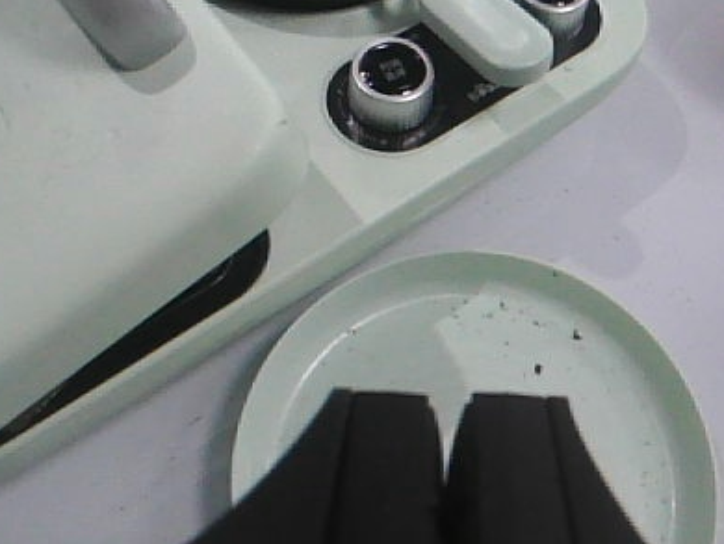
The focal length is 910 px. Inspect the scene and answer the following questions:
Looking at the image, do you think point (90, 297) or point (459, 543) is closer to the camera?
point (459, 543)

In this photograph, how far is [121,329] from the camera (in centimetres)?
29.3

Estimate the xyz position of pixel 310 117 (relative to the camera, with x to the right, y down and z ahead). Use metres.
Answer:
(-0.020, -0.062, 0.366)

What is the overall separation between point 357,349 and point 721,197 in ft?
0.629

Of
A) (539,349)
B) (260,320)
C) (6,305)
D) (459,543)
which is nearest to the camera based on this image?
(459,543)

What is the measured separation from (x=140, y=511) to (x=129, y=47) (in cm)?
17.8

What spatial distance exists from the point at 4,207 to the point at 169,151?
0.165 feet

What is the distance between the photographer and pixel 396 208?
35.1cm

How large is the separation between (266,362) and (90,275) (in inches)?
4.00

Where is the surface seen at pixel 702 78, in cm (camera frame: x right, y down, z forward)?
(17.6, -10.0, 45.5)

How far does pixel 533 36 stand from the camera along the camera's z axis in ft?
1.099

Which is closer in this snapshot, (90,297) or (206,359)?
(90,297)

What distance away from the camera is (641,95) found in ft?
1.476

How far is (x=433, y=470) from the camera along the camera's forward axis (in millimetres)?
99

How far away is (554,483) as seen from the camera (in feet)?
0.309

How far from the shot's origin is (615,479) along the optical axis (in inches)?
14.09

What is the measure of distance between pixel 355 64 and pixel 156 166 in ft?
0.350

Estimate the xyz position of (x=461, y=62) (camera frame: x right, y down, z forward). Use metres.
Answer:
(0.041, -0.088, 0.377)

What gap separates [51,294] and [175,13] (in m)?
0.089

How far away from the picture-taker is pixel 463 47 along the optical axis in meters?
0.341

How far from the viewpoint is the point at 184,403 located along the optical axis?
0.376 metres

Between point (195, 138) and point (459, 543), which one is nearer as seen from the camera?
point (459, 543)

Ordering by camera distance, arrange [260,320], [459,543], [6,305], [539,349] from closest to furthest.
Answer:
[459,543]
[6,305]
[260,320]
[539,349]
